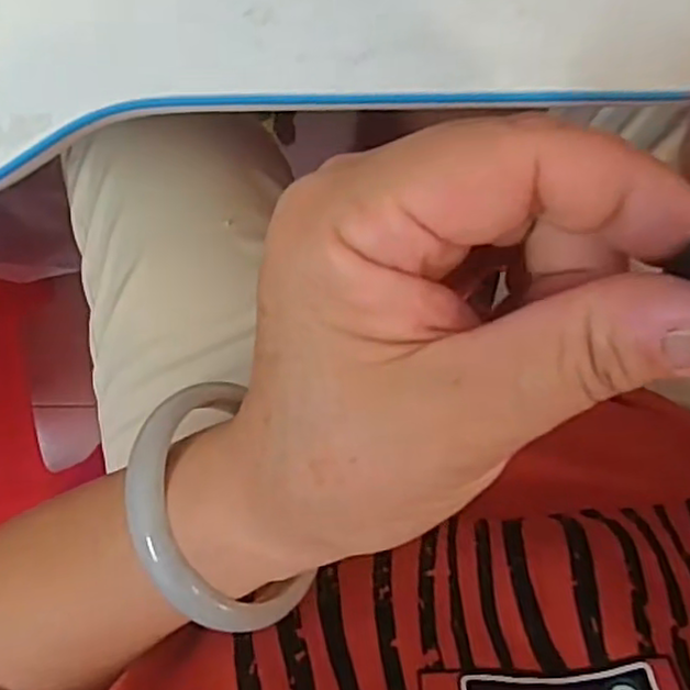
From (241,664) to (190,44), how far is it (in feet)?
0.76

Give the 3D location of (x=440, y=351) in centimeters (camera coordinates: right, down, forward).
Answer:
(1.6, 0.0, 13.5)

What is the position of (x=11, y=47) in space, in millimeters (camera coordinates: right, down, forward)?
(-136, -122, 283)

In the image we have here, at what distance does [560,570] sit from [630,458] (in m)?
0.09

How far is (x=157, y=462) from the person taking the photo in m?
0.20

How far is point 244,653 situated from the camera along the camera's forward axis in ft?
0.79

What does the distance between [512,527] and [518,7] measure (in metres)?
0.20

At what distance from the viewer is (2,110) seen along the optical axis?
0.28 metres

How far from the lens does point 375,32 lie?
284 millimetres

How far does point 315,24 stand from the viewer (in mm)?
284

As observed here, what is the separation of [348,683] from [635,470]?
0.506 feet

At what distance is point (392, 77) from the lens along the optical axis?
0.28m

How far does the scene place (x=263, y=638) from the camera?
0.24 metres

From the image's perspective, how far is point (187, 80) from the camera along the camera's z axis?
288 millimetres

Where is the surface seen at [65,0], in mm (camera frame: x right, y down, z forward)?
(-115, -141, 285)

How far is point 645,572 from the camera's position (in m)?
0.26

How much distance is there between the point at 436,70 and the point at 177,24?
4.19 inches
